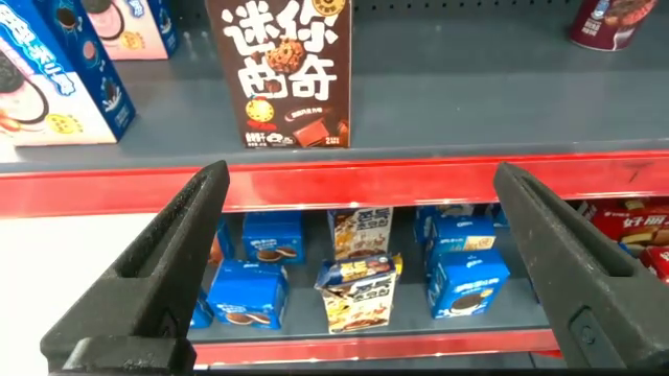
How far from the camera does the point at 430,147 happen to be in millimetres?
281

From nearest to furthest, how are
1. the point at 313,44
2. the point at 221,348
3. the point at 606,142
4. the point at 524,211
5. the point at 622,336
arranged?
the point at 622,336
the point at 524,211
the point at 313,44
the point at 606,142
the point at 221,348

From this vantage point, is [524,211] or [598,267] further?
[524,211]

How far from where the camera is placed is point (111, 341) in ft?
0.206

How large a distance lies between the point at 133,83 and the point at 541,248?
1.301 feet

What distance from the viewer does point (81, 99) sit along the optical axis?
25.9cm

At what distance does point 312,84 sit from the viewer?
9.46 inches

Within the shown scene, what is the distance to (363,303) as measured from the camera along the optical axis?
51.0 cm

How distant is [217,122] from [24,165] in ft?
0.505

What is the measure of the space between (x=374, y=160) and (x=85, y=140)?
24.4 centimetres

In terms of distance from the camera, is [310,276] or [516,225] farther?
[310,276]

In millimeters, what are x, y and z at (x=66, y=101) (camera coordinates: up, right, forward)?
(69, -205, 259)

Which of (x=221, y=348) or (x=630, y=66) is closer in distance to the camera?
(x=630, y=66)

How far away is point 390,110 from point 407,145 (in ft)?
0.172

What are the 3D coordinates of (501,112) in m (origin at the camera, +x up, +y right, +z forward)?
(0.074, 0.156, 0.317)

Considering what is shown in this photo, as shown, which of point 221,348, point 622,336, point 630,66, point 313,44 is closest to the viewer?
point 622,336

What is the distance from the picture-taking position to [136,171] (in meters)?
0.273

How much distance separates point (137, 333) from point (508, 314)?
655 millimetres

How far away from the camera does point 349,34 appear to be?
0.712ft

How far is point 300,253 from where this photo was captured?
62.5 cm

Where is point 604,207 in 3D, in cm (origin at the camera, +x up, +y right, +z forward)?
(-3.0, 50.6, 63.1)

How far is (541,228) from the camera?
0.096 meters

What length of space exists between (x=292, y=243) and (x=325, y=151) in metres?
0.357
